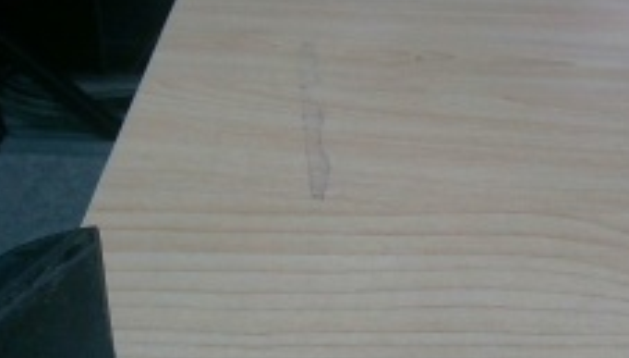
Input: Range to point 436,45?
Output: 36.3 centimetres.
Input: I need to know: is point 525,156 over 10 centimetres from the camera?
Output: Yep.
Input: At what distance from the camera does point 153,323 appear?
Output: 17.0 centimetres.
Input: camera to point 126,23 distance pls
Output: 148.4 centimetres.
